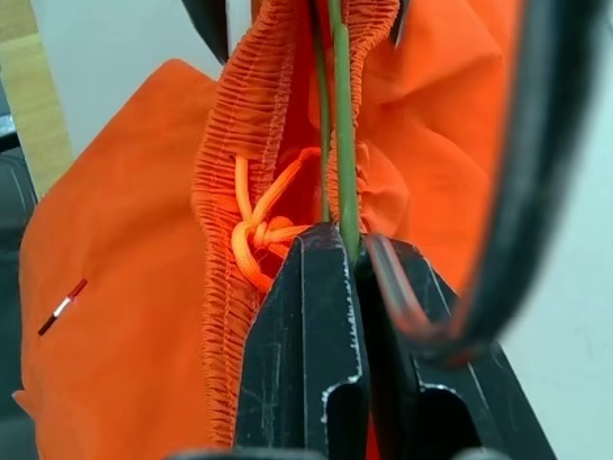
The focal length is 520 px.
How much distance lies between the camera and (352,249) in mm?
87

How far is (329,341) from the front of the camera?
6.3cm

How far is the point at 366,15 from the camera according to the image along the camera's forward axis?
0.122m

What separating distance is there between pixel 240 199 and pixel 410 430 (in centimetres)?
7.6

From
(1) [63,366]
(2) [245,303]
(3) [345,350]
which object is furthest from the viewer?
(1) [63,366]

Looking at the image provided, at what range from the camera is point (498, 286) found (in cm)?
8.2

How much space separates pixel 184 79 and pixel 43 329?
14.5cm

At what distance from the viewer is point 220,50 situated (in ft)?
0.590

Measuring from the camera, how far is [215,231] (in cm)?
12.6

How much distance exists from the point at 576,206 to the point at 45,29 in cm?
33.0

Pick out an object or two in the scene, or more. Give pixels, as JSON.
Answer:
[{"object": "wire hanger", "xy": [345, 121]}]

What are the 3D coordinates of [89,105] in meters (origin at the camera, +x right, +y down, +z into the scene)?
(-0.122, -0.070, 0.289)

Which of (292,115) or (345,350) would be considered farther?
(292,115)

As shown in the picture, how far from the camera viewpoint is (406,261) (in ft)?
0.262

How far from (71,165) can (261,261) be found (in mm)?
193

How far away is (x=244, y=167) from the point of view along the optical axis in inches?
5.02

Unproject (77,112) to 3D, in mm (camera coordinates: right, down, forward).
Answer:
(-128, -66, 288)

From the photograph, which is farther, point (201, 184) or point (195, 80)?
point (195, 80)
